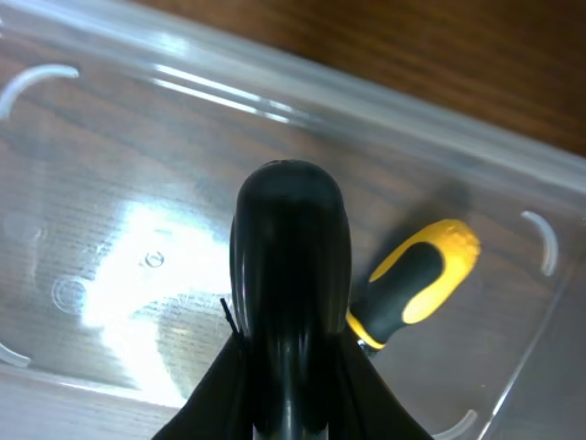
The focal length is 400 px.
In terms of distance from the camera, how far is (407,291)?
173 millimetres

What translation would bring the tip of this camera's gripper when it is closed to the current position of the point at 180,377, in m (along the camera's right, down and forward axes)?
(-0.057, 0.048, 0.111)

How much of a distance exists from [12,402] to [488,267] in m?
0.256

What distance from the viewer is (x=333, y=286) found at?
0.252 ft

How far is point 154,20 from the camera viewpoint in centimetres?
15.9

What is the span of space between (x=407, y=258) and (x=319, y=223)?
11.1 cm

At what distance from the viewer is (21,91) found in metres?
0.161

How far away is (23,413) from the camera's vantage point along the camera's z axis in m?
0.203

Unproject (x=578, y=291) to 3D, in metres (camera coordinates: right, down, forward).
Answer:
(0.156, 0.039, 0.218)

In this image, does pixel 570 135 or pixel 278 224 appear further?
pixel 570 135

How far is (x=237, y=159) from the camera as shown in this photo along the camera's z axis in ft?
0.583

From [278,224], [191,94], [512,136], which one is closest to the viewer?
[278,224]

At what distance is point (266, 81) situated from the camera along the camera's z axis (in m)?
0.170

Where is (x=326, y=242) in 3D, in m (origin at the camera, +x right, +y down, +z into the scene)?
(0.006, 0.004, 0.077)

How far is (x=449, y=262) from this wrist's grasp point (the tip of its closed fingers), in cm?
10.4

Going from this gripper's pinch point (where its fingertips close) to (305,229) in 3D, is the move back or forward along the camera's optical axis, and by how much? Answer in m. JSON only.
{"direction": "back", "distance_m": 0.019}

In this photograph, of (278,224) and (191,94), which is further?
(191,94)

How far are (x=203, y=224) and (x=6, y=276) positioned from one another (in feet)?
0.313

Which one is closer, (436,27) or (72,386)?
(436,27)

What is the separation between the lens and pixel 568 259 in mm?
211

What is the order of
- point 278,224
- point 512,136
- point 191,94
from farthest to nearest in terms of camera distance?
1. point 512,136
2. point 191,94
3. point 278,224

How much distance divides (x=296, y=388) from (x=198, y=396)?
1.9cm

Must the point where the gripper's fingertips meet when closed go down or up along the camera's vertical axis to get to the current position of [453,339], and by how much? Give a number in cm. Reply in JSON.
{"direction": "down", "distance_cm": 3.1}

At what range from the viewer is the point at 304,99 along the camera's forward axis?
17.4 centimetres

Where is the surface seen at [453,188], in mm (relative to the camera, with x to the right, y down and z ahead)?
(78, -15, 193)

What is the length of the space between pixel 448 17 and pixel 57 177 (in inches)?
7.26

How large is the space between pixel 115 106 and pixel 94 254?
0.069m
